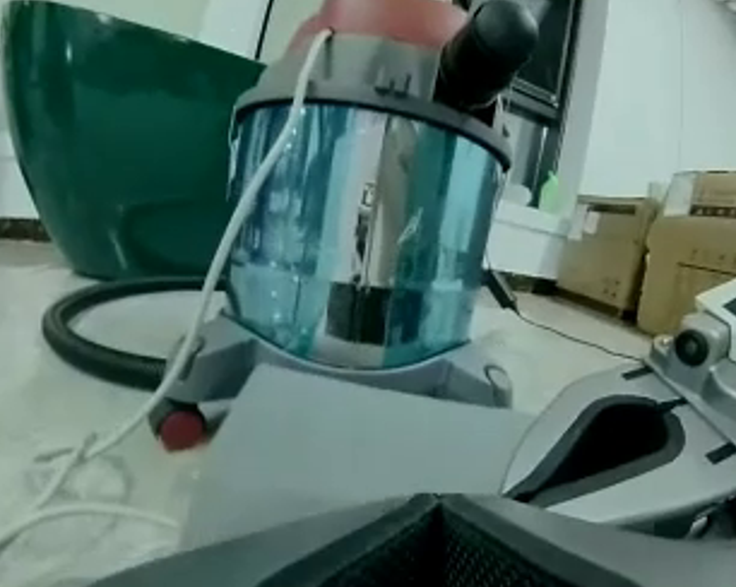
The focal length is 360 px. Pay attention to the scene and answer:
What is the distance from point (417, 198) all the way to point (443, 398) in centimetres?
19.3

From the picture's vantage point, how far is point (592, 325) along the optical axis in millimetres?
1083

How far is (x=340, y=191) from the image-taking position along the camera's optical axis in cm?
29.4

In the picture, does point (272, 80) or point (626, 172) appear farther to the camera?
point (626, 172)

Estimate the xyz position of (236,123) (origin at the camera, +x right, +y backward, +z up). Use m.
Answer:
(-0.136, -0.352, 0.171)

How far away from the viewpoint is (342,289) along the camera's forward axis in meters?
0.311

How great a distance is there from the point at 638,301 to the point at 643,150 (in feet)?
3.699

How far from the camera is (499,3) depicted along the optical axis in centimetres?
19.5

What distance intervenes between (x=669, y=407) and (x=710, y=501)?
55 mm

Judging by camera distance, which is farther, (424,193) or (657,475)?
(424,193)

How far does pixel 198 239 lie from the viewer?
2.823ft

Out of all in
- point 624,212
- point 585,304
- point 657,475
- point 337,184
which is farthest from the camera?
point 585,304

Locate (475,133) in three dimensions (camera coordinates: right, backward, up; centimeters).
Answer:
(8.8, -28.9, 13.8)

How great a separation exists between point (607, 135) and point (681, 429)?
2116 mm

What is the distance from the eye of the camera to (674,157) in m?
1.724

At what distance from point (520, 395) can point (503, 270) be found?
124.9 cm

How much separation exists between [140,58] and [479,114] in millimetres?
743

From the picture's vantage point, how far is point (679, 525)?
9.3cm

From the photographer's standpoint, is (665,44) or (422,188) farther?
(665,44)

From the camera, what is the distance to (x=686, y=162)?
1.749 m

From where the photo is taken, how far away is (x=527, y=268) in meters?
1.677

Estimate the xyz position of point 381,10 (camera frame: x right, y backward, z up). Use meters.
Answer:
(0.003, -0.273, 0.243)

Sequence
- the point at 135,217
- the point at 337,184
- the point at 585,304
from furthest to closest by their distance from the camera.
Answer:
the point at 585,304, the point at 135,217, the point at 337,184
